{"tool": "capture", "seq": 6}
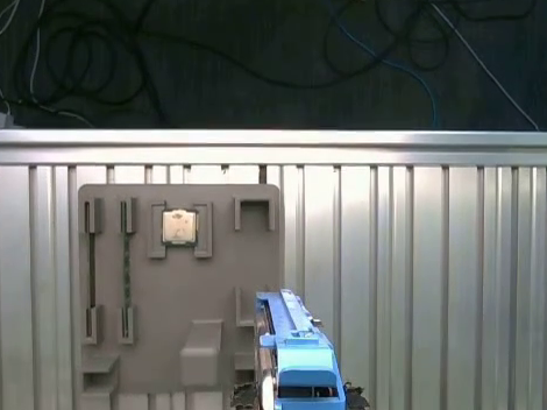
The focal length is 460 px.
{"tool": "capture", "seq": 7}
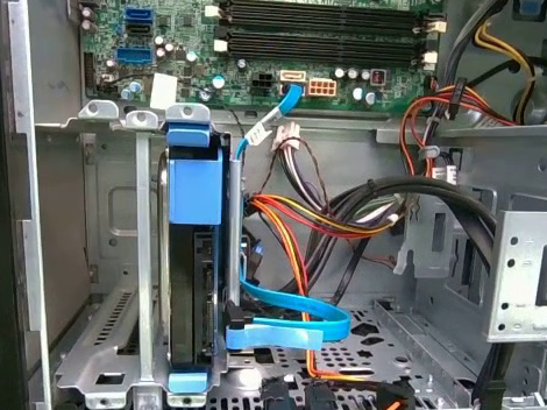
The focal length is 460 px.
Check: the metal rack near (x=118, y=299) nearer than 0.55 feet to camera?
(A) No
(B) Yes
A
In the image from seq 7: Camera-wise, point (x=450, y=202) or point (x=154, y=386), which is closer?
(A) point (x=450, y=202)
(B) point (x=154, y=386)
B
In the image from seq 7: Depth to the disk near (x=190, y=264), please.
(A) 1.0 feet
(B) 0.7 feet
B
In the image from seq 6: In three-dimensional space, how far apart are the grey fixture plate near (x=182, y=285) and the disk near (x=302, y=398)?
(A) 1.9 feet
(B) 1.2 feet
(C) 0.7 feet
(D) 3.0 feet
B
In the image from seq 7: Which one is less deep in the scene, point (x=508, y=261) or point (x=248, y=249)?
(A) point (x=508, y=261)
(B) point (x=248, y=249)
A
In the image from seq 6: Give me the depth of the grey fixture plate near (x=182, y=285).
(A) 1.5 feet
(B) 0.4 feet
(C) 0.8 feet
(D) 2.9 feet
A
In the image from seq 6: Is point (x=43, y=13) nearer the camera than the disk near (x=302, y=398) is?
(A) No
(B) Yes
A
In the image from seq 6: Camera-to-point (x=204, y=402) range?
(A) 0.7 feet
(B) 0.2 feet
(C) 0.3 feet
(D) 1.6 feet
D
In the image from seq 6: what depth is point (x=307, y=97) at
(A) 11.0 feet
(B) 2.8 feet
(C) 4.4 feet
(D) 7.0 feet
C
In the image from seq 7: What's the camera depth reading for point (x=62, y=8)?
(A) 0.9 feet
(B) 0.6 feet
A
